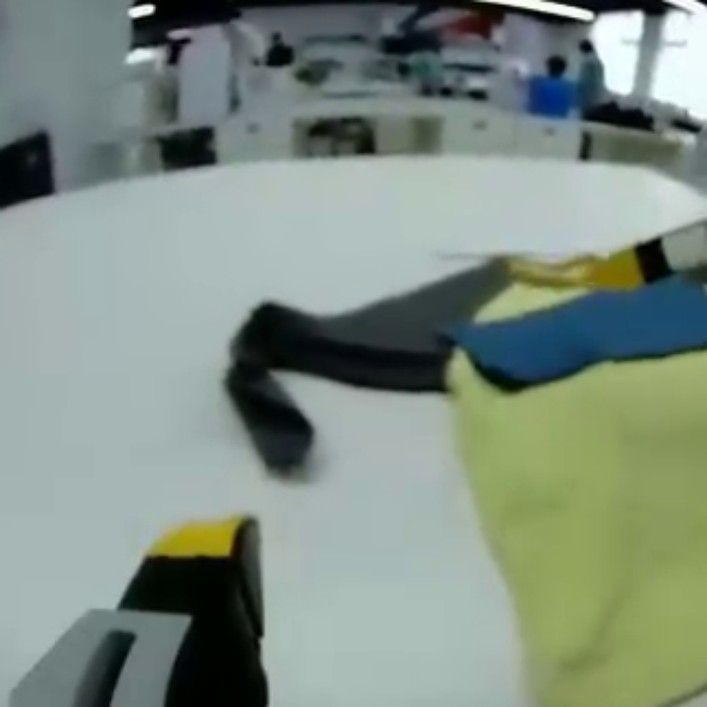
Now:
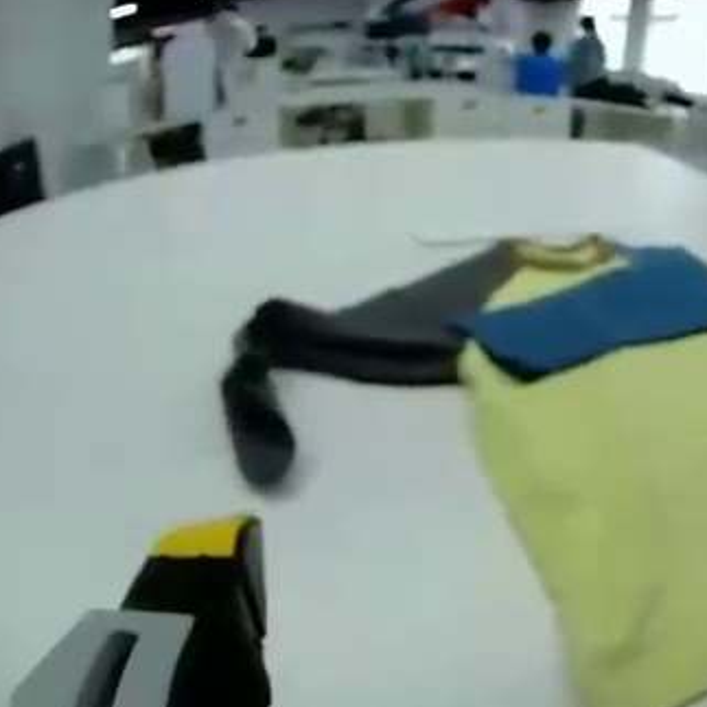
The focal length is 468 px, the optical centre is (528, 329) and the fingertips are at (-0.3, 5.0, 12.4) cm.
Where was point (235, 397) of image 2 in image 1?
[237, 396]
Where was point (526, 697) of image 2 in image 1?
[491, 702]
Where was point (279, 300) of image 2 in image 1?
[273, 305]
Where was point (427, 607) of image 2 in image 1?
[404, 606]
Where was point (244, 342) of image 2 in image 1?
[239, 346]
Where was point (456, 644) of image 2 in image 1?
[429, 644]
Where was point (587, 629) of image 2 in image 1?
[552, 637]
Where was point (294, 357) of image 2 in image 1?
[291, 360]
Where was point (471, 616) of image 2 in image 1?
[444, 617]
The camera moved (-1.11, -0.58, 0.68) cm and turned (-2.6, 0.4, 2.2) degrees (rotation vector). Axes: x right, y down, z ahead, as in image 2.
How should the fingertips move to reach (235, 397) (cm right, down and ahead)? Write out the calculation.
Match in image 1: (237, 396)
Lens distortion: too large to triangulate
Estimated depth ≈ 23.7 cm
Right of the camera ≈ -17.5 cm
Down from the camera ≈ 4.1 cm
From the fingertips = (right, down, depth) − fingertips = (-17.5, 4.1, 23.7) − (-0.3, 5.0, 12.4) = (-17.2, -0.9, 11.3) cm
Between the fingers? no
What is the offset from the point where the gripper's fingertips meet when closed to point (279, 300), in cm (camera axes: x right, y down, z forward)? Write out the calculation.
Match in image 1: (273, 305)
Lens distortion: too large to triangulate
Estimated depth ≈ 30.3 cm
Right of the camera ≈ -18.1 cm
Down from the camera ≈ -2.0 cm
From the fingertips = (right, down, depth) − fingertips = (-18.1, -2.0, 30.3) − (-0.3, 5.0, 12.4) = (-17.8, -7.0, 17.9) cm
Between the fingers? no
